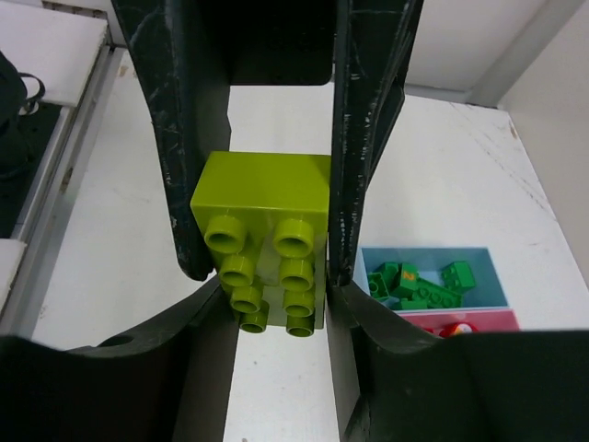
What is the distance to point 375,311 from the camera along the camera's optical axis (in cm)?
9.2

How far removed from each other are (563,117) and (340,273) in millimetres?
651

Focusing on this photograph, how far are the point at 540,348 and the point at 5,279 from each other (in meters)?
0.46

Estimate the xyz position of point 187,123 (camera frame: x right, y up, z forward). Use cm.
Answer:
(-2.6, 2.4, 8.6)

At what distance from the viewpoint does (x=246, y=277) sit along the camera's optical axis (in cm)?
10.0

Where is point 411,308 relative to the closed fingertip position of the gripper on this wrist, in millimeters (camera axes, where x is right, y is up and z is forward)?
(133, -74, 252)

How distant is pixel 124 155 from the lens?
469mm

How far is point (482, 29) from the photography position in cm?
66.1

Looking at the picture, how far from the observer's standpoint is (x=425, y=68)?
72.9 cm

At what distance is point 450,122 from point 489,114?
0.10m

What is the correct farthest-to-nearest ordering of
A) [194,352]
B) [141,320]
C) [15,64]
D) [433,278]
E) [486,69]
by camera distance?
[486,69], [15,64], [433,278], [141,320], [194,352]

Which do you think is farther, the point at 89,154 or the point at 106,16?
the point at 106,16

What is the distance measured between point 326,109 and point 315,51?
481 millimetres

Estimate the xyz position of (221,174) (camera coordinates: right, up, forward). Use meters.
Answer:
(-0.019, 0.012, 0.090)

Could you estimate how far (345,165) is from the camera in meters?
0.08

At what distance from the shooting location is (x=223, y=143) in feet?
0.38

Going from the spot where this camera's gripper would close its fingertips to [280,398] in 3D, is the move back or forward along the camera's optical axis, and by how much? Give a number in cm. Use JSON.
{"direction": "forward", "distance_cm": 21.4}

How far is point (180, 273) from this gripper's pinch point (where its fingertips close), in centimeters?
28.8

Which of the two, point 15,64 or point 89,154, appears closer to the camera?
point 89,154

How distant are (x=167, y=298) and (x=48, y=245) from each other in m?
0.14

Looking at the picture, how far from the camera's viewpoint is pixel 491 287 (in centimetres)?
41.0

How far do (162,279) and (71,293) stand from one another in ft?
0.30

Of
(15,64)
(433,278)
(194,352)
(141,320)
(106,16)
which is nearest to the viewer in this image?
(194,352)

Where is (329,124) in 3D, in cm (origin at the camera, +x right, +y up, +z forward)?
(5.3, 15.6, 57.3)

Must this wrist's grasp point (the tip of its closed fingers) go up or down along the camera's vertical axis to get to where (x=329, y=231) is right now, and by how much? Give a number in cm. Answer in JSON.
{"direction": "up", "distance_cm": 1.7}

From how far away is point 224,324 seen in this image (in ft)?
0.35

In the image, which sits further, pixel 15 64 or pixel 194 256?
pixel 15 64
